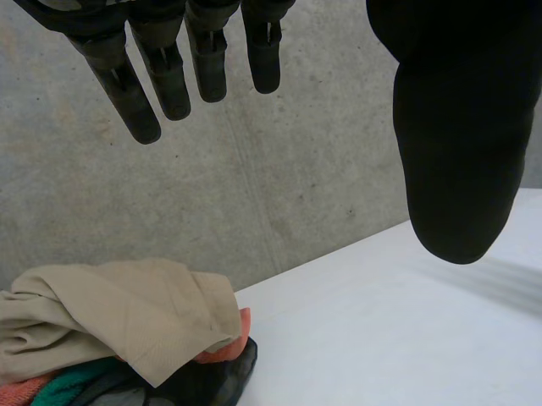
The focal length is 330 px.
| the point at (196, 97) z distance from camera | 67.6 centimetres |
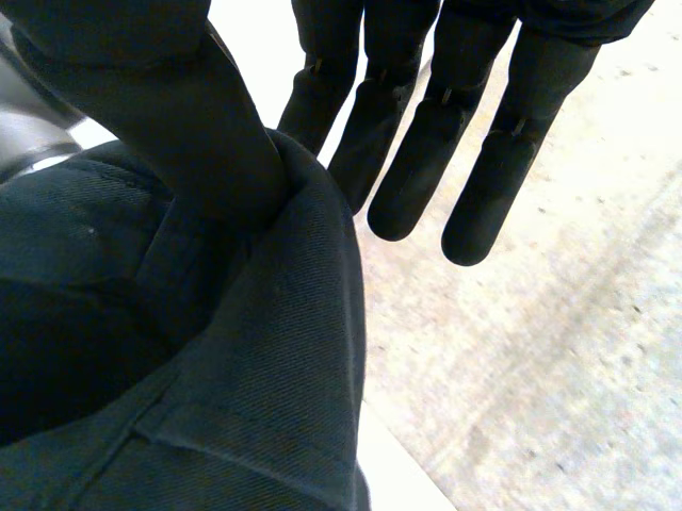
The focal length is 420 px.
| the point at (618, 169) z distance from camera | 70.2 centimetres |
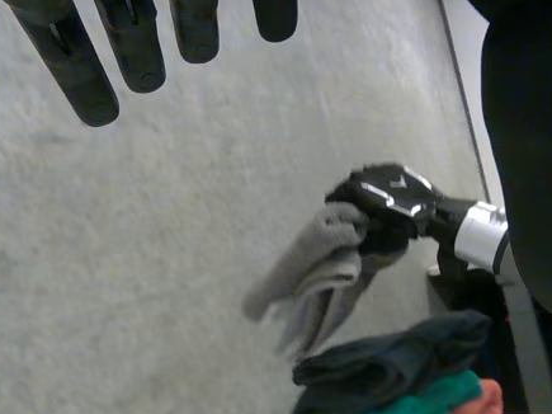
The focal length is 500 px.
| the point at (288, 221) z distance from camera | 118.1 centimetres |
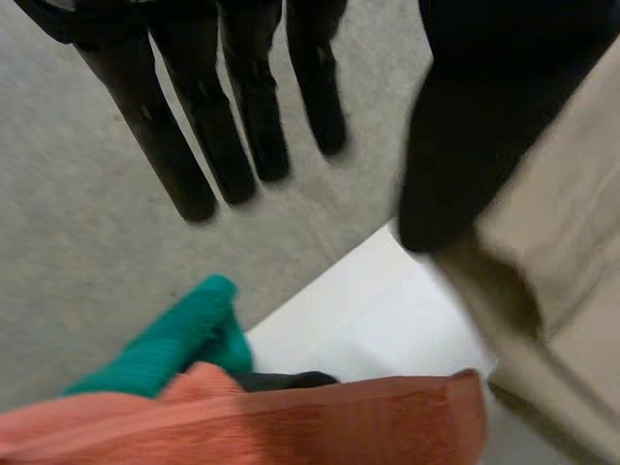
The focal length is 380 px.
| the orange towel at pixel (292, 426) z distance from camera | 15.3 centimetres |
